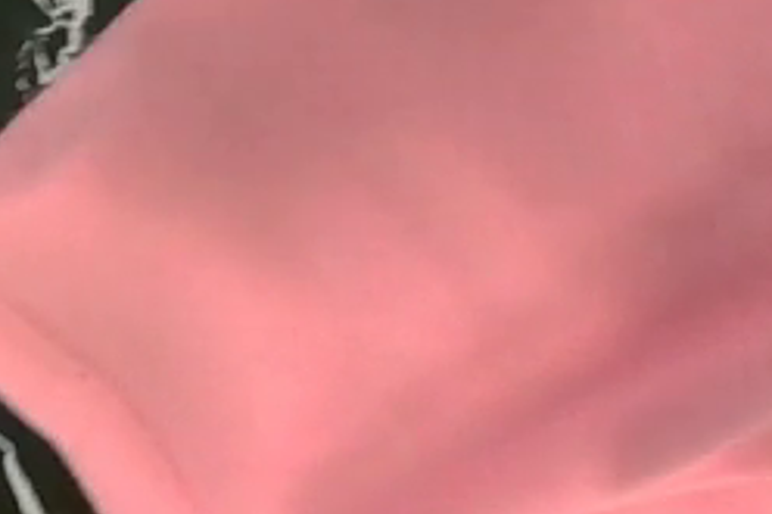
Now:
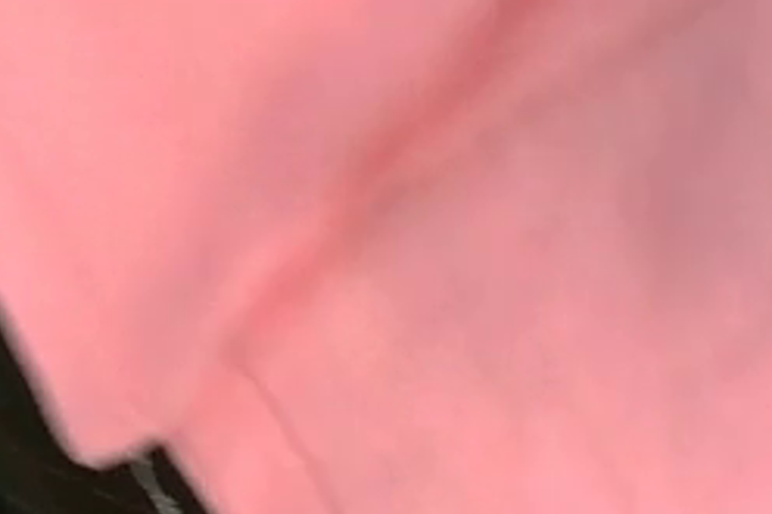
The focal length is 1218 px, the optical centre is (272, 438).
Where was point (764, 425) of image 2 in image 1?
out of view
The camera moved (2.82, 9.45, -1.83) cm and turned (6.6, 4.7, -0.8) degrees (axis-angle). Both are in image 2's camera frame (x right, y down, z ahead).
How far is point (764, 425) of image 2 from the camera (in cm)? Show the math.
Match in image 1: out of view, so can't triangulate
Depth by eye: about 19.4 cm
